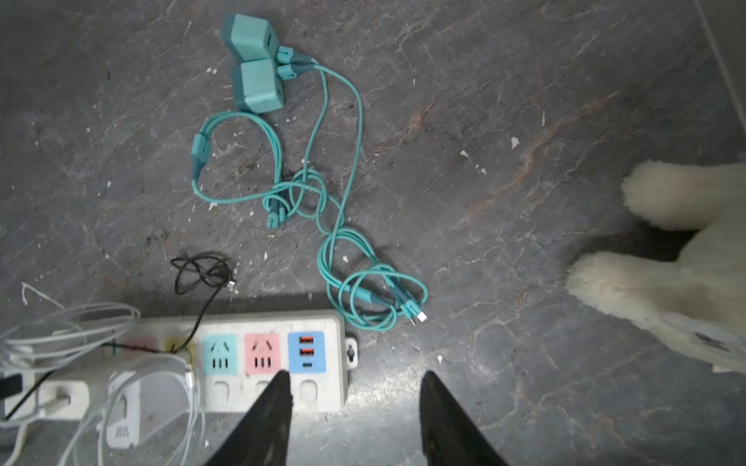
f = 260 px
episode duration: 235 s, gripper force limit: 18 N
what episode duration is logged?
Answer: 235 s
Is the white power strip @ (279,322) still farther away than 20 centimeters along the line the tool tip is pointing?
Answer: No
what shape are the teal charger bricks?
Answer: roughly cube-shaped, rounded edges
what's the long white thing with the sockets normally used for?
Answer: It's used to power or charge several devices from one wall outlet.
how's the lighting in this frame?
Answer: It's fairly dim, but the objects on the floor are still easy to make out.
